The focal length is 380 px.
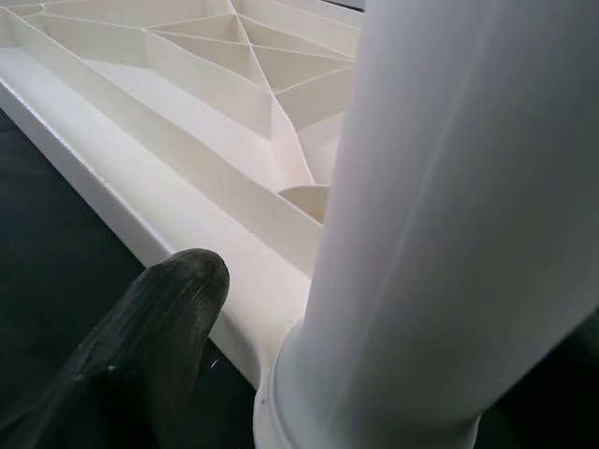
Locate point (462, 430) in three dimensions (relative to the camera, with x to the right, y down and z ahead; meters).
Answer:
(0.030, 0.039, 0.068)

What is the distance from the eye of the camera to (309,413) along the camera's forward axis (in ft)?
0.234

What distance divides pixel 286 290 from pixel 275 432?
50 mm

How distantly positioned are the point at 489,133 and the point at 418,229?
0.64 inches

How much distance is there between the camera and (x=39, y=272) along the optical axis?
0.469 ft

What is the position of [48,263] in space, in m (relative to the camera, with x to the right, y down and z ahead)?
(-0.097, 0.017, 0.146)

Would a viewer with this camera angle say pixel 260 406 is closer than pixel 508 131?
No

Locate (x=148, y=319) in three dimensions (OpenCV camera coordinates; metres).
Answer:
(-0.025, 0.016, 0.062)

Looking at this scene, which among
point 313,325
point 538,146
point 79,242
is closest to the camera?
point 538,146

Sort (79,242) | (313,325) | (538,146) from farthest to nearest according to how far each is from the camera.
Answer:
(79,242) → (313,325) → (538,146)

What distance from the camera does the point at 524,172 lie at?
0.049m

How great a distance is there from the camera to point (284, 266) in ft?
0.426

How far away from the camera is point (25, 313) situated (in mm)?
131

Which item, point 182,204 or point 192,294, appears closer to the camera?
point 192,294

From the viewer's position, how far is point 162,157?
0.173 meters

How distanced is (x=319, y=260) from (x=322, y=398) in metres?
0.026

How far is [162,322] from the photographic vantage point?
6.3cm

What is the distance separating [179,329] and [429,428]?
1.83 inches

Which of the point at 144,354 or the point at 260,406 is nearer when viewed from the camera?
the point at 144,354

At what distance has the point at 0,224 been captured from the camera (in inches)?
6.13

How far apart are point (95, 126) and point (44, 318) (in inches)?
4.00

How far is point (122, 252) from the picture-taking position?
0.493 feet
